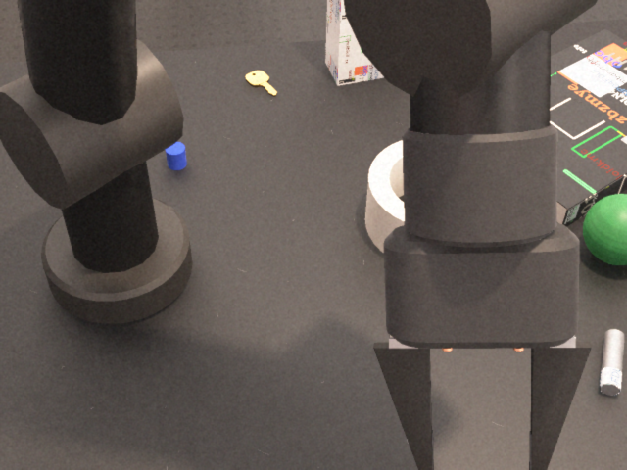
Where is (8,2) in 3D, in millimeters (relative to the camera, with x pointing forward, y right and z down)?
(2419, -839, -640)

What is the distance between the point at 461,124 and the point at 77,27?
22.5cm

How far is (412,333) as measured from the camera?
42.3cm

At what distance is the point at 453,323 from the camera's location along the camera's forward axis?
41.8 cm

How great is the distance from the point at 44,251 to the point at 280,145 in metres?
0.241

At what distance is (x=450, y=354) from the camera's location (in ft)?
2.132

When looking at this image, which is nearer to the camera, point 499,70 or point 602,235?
point 499,70

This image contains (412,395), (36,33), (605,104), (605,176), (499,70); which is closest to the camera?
(499,70)

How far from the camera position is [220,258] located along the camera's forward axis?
71.1 centimetres

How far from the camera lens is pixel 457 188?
0.395 meters

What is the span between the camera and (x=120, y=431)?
0.602 metres

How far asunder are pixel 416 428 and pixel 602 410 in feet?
0.726

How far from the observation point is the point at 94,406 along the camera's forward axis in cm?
61.5

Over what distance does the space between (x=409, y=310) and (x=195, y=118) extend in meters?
0.461

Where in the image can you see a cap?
(176, 157)

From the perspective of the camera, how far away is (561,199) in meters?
0.730

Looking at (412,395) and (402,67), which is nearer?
(402,67)

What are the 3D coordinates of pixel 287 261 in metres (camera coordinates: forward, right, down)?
(0.709, -0.021, 0.022)
